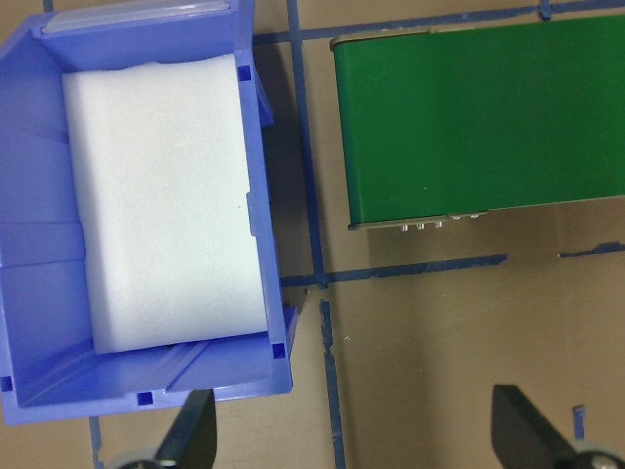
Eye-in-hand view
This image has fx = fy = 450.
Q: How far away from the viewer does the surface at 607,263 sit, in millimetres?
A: 436
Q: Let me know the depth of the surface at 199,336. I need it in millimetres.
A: 401
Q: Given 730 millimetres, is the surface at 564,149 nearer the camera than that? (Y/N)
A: Y.
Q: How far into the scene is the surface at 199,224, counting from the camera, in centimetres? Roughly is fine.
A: 41
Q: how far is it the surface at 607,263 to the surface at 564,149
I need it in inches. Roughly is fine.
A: 6
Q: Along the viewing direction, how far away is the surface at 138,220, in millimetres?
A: 405
